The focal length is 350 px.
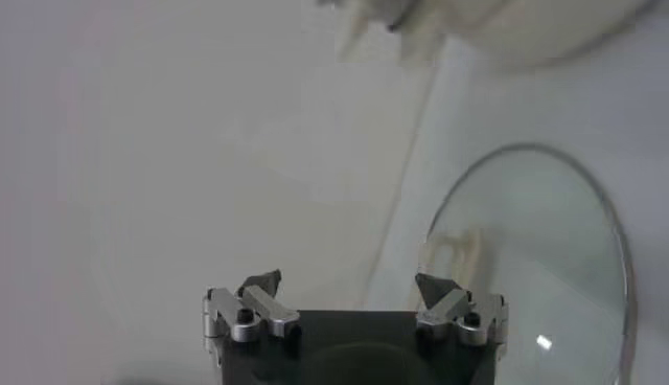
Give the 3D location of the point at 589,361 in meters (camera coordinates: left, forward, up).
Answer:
(-0.161, 0.217, -0.107)

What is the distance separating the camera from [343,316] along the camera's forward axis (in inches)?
6.48

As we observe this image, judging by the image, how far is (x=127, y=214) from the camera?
0.602 m

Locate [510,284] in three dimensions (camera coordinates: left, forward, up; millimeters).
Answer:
(-149, 291, -77)

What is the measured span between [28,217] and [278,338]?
0.670 meters

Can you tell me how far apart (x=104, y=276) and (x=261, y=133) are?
39.1cm

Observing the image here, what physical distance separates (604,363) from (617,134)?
0.148m

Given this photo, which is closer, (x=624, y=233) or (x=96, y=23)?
(x=624, y=233)

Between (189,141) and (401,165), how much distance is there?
0.374 meters

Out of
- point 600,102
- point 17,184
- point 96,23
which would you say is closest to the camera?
point 600,102

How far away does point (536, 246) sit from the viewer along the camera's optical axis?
27.5cm

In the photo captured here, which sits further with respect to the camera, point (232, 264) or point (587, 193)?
point (232, 264)

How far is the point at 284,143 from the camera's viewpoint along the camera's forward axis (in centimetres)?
60.1

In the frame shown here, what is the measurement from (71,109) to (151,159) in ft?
0.466

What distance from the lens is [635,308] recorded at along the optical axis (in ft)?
0.654

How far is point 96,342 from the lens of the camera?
2.120 feet

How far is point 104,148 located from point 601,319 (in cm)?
68.2

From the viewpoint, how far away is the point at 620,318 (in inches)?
8.07

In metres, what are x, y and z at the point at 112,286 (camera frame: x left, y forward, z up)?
(0.411, 0.626, -0.169)

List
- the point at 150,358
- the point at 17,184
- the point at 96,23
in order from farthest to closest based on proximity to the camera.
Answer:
the point at 150,358 → the point at 17,184 → the point at 96,23

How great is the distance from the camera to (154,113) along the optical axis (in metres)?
0.571

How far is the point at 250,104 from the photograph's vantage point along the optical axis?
58.3 centimetres
